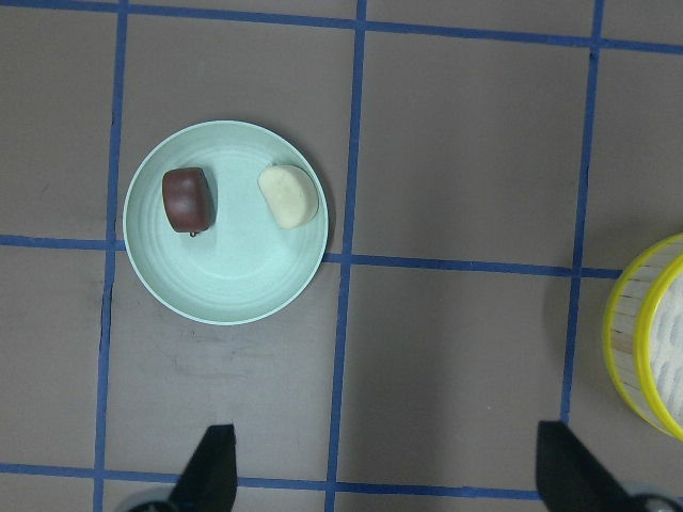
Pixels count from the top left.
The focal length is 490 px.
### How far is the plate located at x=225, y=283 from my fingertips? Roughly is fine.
37cm.

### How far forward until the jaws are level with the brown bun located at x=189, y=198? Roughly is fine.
32cm.

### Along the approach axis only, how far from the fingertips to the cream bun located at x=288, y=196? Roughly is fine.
32cm.

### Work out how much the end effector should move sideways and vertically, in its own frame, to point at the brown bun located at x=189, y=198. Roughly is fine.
16cm left, 8cm up.

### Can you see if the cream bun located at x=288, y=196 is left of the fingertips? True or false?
True.

